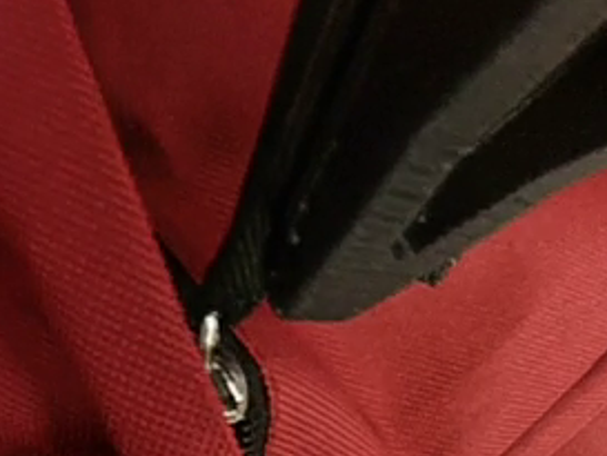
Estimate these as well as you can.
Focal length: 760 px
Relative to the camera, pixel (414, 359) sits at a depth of 135mm.
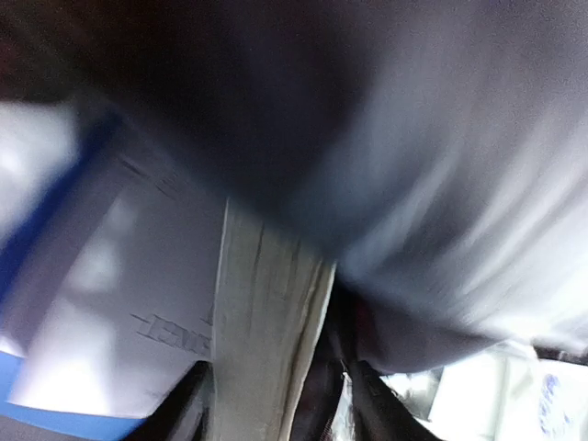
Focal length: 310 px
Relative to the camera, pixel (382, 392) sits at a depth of 67mm.
